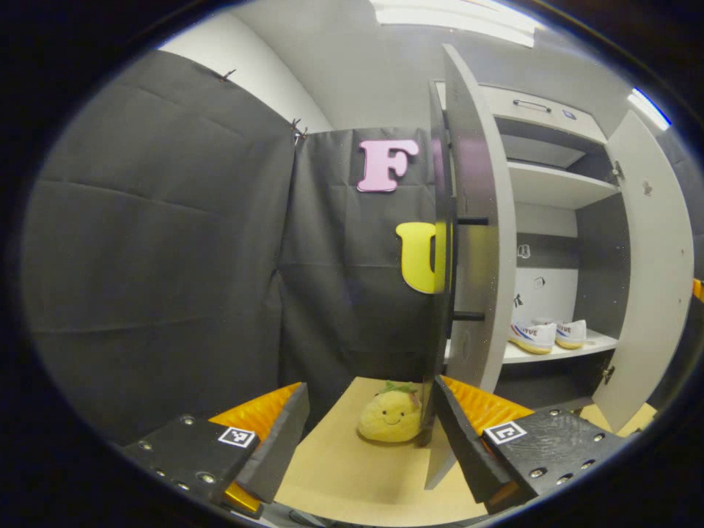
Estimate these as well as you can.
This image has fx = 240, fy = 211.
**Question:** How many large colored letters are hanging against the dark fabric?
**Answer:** Two letters

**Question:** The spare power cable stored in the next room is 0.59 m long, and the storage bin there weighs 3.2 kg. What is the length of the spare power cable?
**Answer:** The spare power cable is 0.59 m long.

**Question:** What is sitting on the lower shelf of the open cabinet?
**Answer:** A pair of white shoes

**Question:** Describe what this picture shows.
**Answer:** A fisheye view shows two black and orange gripper fingers in front of a smiling yellow plush toy on a light wood surface, with letters on a dark backdrop and an open cabinet holding white shoes.

**Question:** Guess how far the small yellow plush toy seen at (391, 416) is from the lens.
**Answer:** The camera is 48.9 centimeters from the small yellow plush toy seen at (391, 416).

